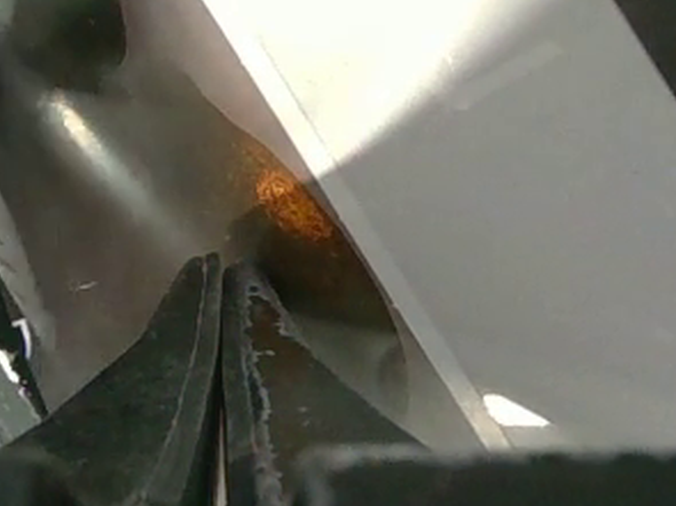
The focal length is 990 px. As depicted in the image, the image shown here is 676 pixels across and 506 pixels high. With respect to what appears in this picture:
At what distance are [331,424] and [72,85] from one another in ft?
0.315

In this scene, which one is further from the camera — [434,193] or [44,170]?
[44,170]

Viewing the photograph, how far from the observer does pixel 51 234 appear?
7.89 inches

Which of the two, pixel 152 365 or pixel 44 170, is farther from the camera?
pixel 44 170

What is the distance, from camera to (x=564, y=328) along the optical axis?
11.2 centimetres

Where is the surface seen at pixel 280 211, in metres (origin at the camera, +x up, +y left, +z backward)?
(0.006, 0.008, -0.136)

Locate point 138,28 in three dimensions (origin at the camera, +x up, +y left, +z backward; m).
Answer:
(0.032, 0.028, -0.137)

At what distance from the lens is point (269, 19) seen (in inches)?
4.57

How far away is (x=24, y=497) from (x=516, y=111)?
0.074m

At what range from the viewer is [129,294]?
189mm

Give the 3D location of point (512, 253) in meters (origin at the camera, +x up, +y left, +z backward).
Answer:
(0.000, -0.018, -0.110)

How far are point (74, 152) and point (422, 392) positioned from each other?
0.077 m

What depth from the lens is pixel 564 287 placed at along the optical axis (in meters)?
0.108

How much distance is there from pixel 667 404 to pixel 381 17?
1.95 inches

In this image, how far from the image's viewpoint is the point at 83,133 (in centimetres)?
16.6

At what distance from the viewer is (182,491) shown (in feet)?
0.215

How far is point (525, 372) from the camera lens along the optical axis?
120 mm

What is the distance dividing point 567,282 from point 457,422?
0.035 metres

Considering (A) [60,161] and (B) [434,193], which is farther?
(A) [60,161]

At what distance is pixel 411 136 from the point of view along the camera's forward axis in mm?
110

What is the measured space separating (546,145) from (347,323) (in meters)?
0.050

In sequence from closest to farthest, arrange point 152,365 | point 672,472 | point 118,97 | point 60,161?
1. point 672,472
2. point 152,365
3. point 118,97
4. point 60,161

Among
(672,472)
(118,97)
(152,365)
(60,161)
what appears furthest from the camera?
(60,161)
